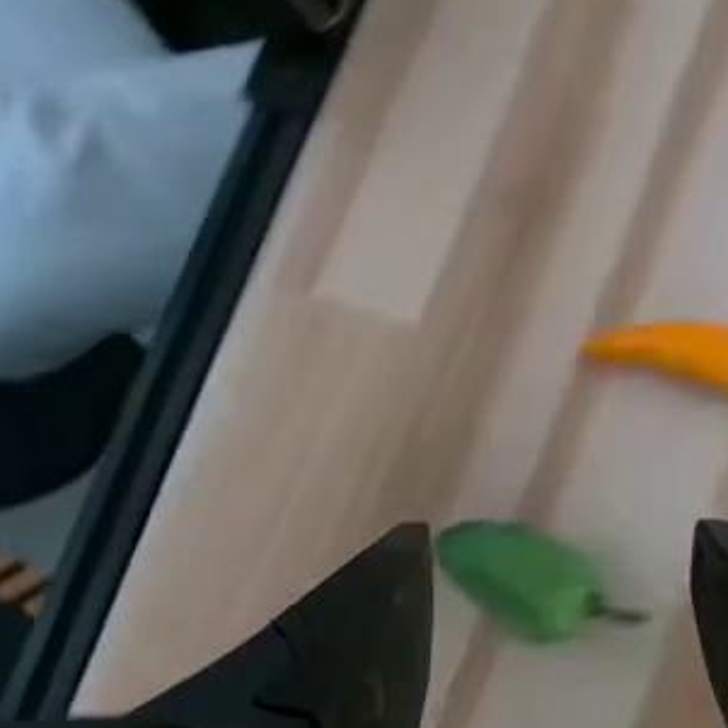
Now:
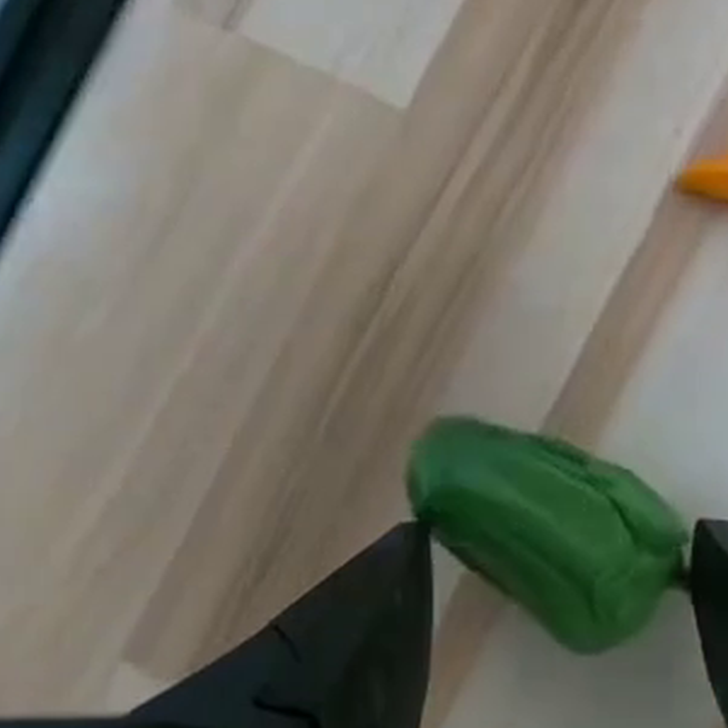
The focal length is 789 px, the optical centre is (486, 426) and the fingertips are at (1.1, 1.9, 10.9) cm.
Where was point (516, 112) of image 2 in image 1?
[482, 323]
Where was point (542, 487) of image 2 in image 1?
[515, 555]
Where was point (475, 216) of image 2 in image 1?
[463, 391]
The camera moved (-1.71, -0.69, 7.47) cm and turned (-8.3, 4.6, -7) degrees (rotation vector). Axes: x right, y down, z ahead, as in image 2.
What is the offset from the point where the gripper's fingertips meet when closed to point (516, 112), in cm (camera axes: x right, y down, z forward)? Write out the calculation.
Match in image 1: (482, 323)
Lens distortion: small
With the camera's turn undone = (482, 323) rotated by (8.3, -4.6, 7) degrees = (438, 200)
Disparity in y = 200 - 112 = 88 px
Pixels from centre = 200 - 426 = -226 px
Depth = (focal length · move down - pixels from centre · move ahead) / disparity = (789 · (-0.69) - (-226) · 7.47) / 88 = (-544.41 - (-1688.22)) / 88 = 1143.81 / 88 = 13.0 cm
Right of the camera = (x - centre x) · depth / focal length = (516 - 486) · 13.0 / 789 = 0.5 cm
Down from the camera = (y - centre y) · depth / focal length = (112 - 426) · 13.0 / 789 = -5.2 cm
From the fingertips = (right, down, depth) - fingertips = (0.5, -5.2, 13.0) - (1.1, 1.9, 10.9) = (-0.6, -7.1, 2.1) cm
Between the fingers? no
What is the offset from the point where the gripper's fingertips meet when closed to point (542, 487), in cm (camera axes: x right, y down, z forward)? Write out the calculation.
Match in image 1: (515, 555)
Lens distortion: small
With the camera's turn undone = (515, 555) rotated by (8.3, -4.6, 7) degrees = (443, 439)
Disparity in x = 443 - 542 = -99 px
Pixels from centre = 443 - 486 = -43 px
Depth = (focal length · move right - pixels from centre · move ahead) / disparity = (789 · (-1.71) - (-43) · 7.47) / (-99) = (-1349.19 - (-321.21)) / (-99) = -1027.98 / (-99) = 10.4 cm
Right of the camera = (x - centre x) · depth / focal length = (542 - 486) · 10.4 / 789 = 0.7 cm
Down from the camera = (y - centre y) · depth / focal length = (487 - 426) · 10.4 / 789 = 0.8 cm
From the fingertips = (right, down, depth) - fingertips = (0.7, 0.8, 10.4) - (1.1, 1.9, 10.9) = (-0.4, -1.1, -0.5) cm
Between the fingers? maybe
